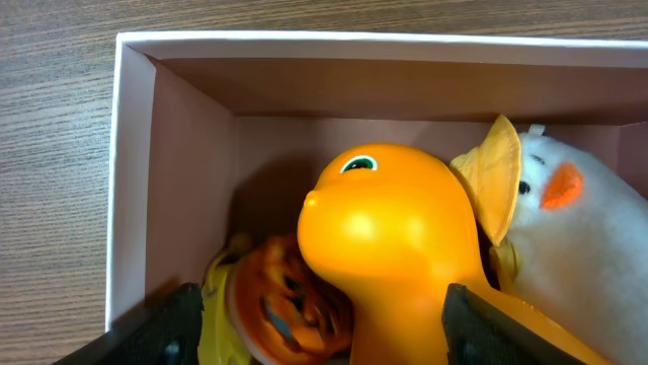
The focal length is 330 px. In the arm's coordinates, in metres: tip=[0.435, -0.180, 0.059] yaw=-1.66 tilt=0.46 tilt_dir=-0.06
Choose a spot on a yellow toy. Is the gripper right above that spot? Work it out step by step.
Yellow toy: at (388, 229)
Going straight down, the gripper lands at: (322, 283)
Error right in the picture ~ 0.020 m
Error up in the picture ~ 0.020 m
Picture right, in the arm's axes = (cos(yaw), sin(yaw)) = (cos(-1.66), sin(-1.66)) = (-0.089, -0.996)
Picture up, in the arm's axes = (-sin(yaw), cos(yaw)) = (0.996, -0.089)
Move = error right * picture right + error up * picture up = 0.020 * (-0.089, -0.996) + 0.020 * (0.996, -0.089) = (0.018, -0.022) m
New position = tip + move = (0.435, -0.180) + (0.018, -0.022) = (0.453, -0.202) m
Distance to move = sqrt(0.018**2 + (-0.022)**2) = 0.028 m
Lined up (within 0.02 m)? 0.028 >= 0.02, so no
